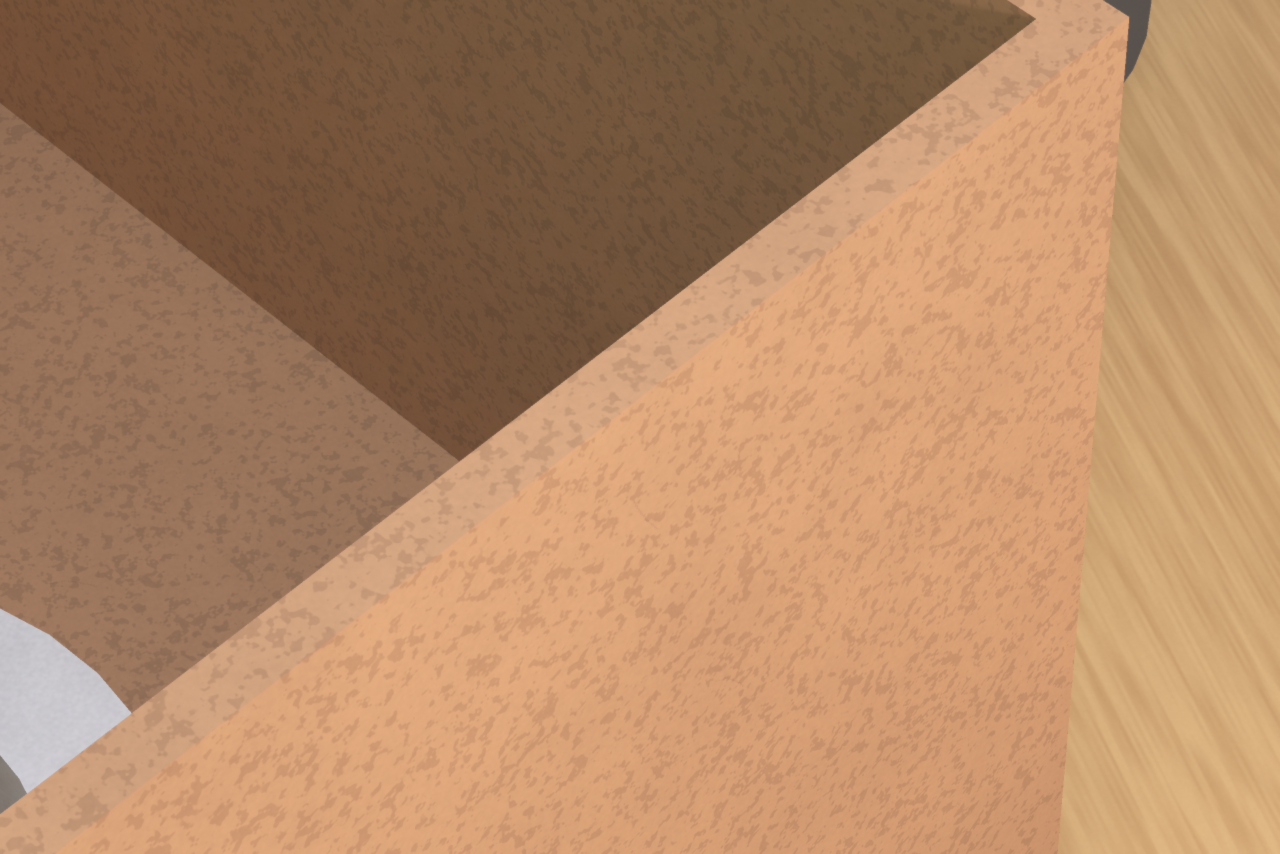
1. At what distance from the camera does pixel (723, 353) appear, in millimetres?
425 mm from the camera.
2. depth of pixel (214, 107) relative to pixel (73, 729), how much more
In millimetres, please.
That's about 81 mm.
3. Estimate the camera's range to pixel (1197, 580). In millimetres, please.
That's 614 mm.
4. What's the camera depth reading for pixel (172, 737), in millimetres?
Close to 392 mm.
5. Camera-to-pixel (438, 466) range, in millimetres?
629 mm or so.
